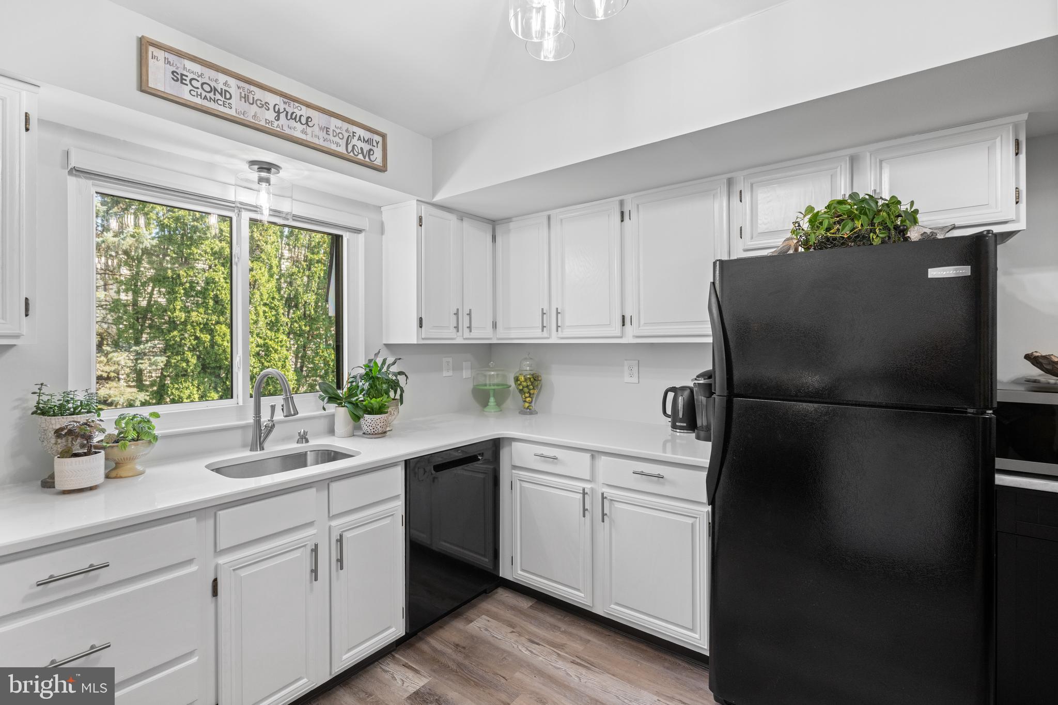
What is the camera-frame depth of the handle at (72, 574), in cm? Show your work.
Edge pixels: (35, 584), (109, 563)
Physical size parallel to the image plane ≈ 19.5 cm
Apparent size = sqrt((109 - 35)^2 + (584 - 563)^2) = 77 px
Focal length ≈ 470 px
Depth = focal length * physical size / apparent size = 470 * 19.5 / 77 = 119.0 cm
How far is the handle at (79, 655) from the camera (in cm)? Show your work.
Edge pixels: (47, 666), (110, 643)
Physical size parallel to the image plane ≈ 17.0 cm
Apparent size = sqrt((110 - 47)^2 + (666 - 643)^2) = 67 px
Depth = focal length * physical size / apparent size = 470 * 17.0 / 67 = 119.3 cm
